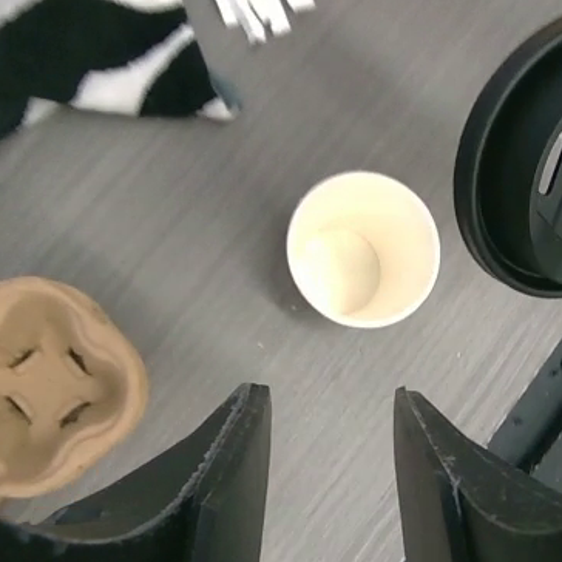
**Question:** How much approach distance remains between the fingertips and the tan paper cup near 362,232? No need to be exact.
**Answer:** Roughly 24 cm ahead of the tips.

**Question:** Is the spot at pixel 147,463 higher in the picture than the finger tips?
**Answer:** No.

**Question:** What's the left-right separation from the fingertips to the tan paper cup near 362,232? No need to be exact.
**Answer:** For the tan paper cup near 362,232: 2 cm right.

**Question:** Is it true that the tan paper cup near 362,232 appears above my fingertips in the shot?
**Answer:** Yes.

